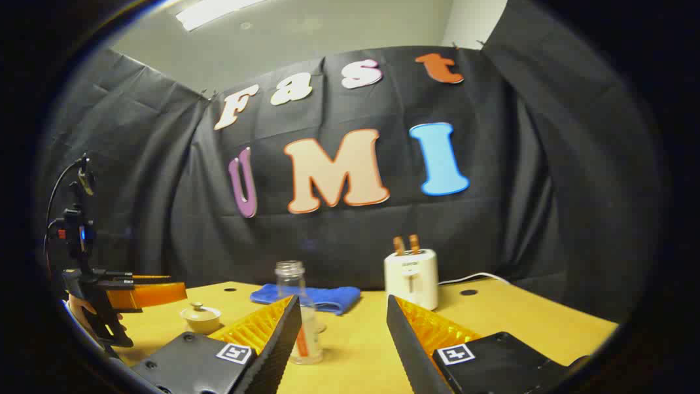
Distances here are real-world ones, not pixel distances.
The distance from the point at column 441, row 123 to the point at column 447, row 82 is 28.4 centimetres.
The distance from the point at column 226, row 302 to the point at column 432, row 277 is 65.2 centimetres.
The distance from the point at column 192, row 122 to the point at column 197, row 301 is 132.9 centimetres.
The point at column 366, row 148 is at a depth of 73.6 centimetres.
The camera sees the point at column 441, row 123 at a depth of 68.9 centimetres.
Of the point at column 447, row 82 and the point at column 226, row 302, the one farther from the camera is the point at column 447, row 82.
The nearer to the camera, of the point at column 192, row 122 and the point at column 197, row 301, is the point at column 197, row 301.
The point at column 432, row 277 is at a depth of 40.6 centimetres.
